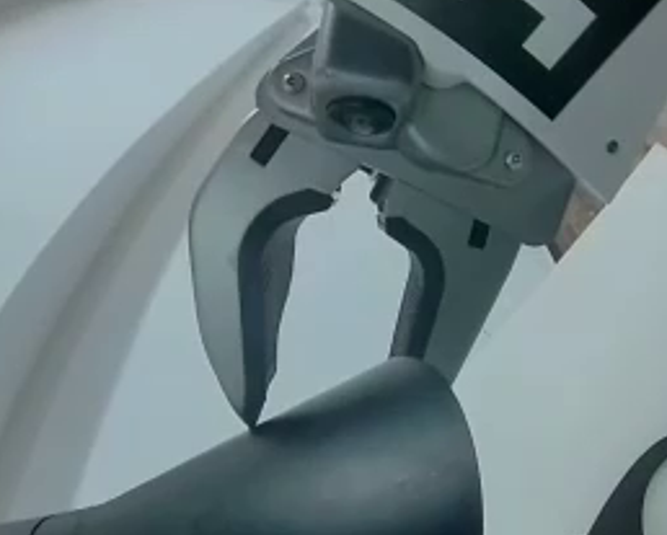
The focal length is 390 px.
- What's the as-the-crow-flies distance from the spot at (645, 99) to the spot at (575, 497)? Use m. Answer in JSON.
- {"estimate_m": 0.356}
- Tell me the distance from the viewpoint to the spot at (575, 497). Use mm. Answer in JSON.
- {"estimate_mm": 281}
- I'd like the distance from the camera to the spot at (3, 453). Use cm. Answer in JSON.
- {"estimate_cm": 47.0}
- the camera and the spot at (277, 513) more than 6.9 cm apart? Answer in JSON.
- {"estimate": true}
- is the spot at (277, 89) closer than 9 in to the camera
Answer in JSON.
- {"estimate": true}
